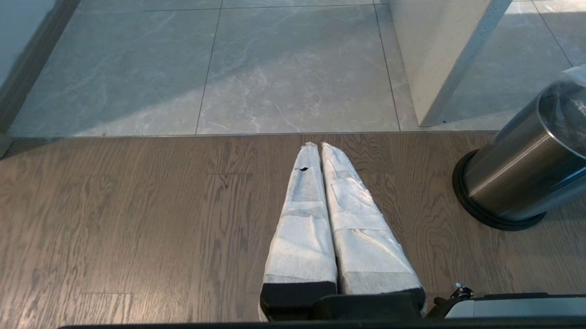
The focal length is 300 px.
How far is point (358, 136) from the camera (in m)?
0.867
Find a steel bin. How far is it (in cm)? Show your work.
Position in the image: (518, 178)
Endpoints: (510, 120), (574, 196)
Span in pixels = sqrt((574 - 510)^2 + (196 - 120)^2) = 99 px
Real span: about 18.1 cm
Distance from the camera = focal length * real span / span in pixels = 300 * 18.1 / 99 = 54.8 cm
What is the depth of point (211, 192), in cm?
79.8
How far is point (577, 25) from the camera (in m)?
1.066
